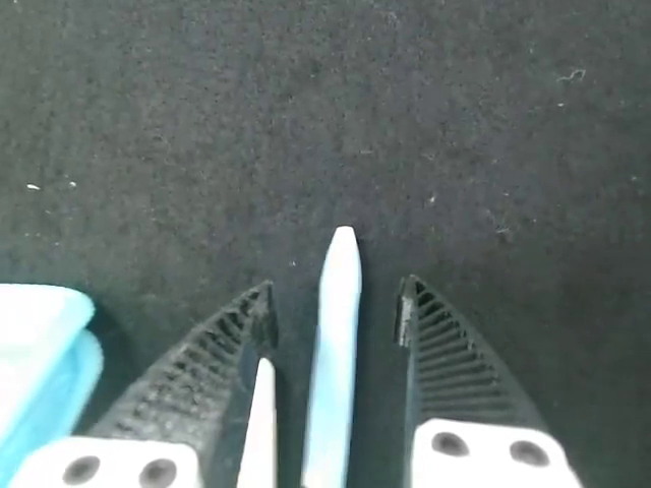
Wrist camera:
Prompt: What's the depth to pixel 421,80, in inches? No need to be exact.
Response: 6 in.

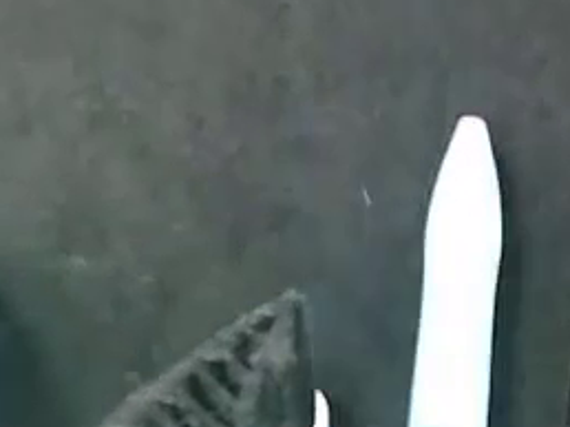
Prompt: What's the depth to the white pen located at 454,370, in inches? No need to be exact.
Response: 6 in.

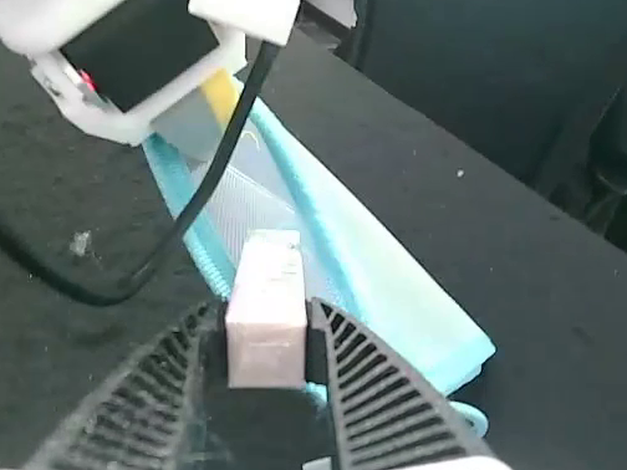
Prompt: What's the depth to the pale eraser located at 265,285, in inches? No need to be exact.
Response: 6 in.

